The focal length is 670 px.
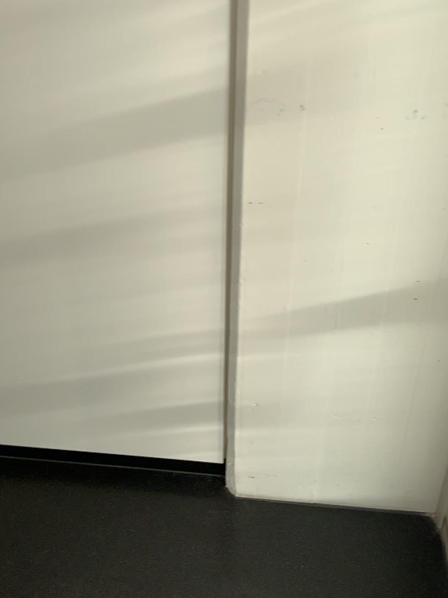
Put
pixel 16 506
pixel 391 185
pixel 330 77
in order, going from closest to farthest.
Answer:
pixel 330 77
pixel 391 185
pixel 16 506

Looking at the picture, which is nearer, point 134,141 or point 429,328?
point 134,141

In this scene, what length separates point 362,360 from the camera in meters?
1.53

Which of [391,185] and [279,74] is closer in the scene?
[279,74]

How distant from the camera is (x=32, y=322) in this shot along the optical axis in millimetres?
1625

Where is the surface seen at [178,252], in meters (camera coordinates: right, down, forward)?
(-0.10, -0.10, 1.48)

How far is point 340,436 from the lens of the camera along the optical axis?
65.4 inches

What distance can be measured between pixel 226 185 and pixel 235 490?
852 mm

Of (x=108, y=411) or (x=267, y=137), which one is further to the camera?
(x=108, y=411)

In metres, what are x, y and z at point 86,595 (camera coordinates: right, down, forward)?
(-0.32, 0.69, 1.56)

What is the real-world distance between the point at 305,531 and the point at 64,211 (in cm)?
100

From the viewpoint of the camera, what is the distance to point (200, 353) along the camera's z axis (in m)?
1.63

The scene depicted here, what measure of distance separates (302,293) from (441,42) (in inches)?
21.6

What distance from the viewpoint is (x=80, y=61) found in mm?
1274

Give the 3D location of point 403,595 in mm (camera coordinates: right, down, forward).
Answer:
(418, 689, 1581)

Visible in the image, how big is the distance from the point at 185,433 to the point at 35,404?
15.9 inches

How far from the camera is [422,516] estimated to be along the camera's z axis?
177cm

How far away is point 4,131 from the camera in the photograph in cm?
136

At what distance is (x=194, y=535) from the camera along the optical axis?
1708 mm

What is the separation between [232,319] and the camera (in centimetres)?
154

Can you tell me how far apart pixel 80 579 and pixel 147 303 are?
68 cm

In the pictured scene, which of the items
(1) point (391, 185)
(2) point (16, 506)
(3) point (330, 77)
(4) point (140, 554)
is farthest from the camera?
(2) point (16, 506)

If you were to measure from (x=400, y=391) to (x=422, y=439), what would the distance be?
0.16m
